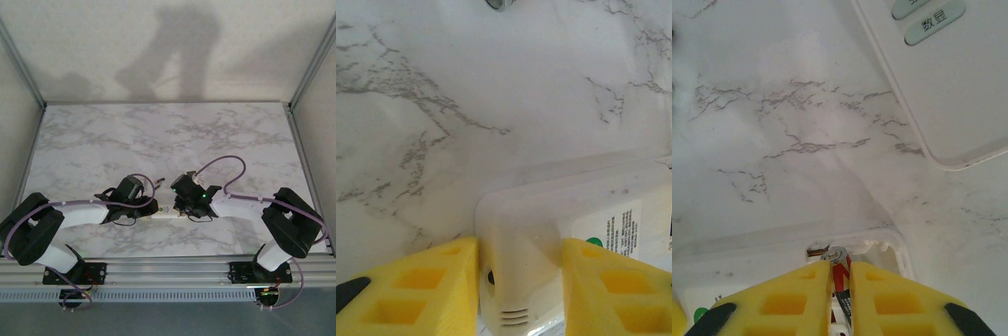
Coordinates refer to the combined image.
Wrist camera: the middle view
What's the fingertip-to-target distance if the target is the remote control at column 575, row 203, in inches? 1 inch
